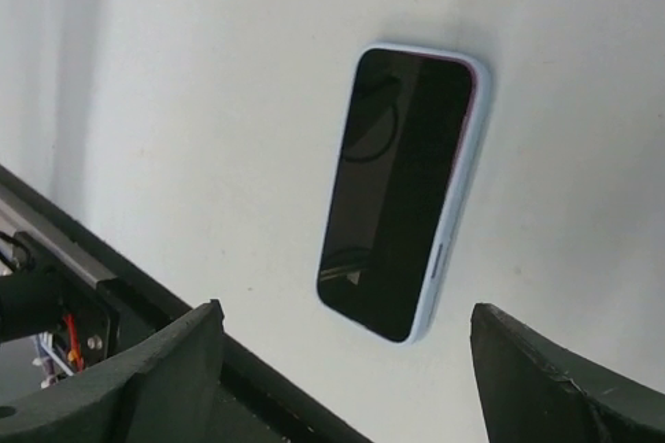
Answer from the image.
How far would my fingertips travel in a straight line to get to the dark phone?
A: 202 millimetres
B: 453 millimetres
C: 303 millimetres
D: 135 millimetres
D
